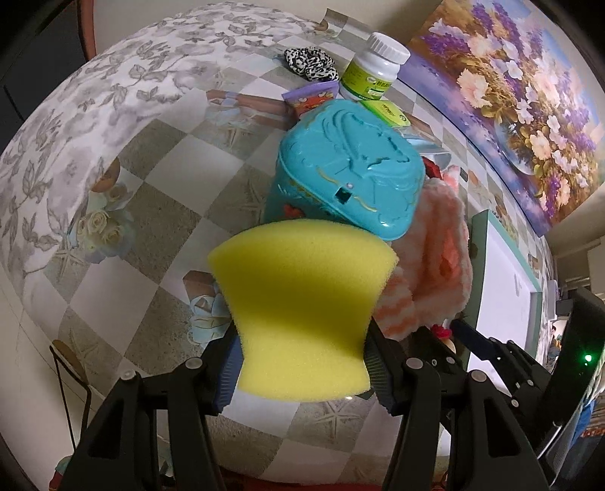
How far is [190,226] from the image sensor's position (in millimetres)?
159

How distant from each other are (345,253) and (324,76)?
0.849 feet

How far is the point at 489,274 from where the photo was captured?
25.2cm

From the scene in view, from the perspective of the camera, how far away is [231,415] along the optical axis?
135 millimetres

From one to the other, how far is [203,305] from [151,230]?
7.1 cm

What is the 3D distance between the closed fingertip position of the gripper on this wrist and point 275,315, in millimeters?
41

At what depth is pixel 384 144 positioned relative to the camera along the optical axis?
11.4 cm

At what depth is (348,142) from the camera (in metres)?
0.107

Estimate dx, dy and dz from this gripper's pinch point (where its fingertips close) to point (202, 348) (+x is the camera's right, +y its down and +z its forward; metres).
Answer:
(-0.069, 0.028, 0.012)

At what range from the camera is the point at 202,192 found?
16.7 cm

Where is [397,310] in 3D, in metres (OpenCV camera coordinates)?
(0.069, 0.037, 0.154)

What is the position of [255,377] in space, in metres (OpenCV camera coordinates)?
(-0.023, 0.059, 0.103)

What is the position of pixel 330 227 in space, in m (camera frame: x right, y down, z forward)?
(0.011, -0.012, 0.088)

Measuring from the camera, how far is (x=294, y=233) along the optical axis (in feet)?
0.280

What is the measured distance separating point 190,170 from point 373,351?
0.185m

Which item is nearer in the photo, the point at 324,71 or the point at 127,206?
the point at 127,206

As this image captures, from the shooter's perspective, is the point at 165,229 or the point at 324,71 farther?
the point at 324,71

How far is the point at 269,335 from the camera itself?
95 mm

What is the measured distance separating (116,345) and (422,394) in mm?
187

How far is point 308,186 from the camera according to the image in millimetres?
104

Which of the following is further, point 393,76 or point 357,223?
point 393,76

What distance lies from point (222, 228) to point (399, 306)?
14.2 cm

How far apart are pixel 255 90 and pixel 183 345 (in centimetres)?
26.3

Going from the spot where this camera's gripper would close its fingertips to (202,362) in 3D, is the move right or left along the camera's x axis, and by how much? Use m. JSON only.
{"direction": "left", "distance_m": 0.036}

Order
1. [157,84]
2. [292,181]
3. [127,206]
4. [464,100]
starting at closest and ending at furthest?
[292,181], [127,206], [157,84], [464,100]

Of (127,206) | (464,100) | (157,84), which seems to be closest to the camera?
(127,206)

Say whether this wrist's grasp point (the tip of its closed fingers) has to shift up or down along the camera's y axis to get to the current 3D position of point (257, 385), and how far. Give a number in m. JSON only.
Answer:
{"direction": "down", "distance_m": 0.030}
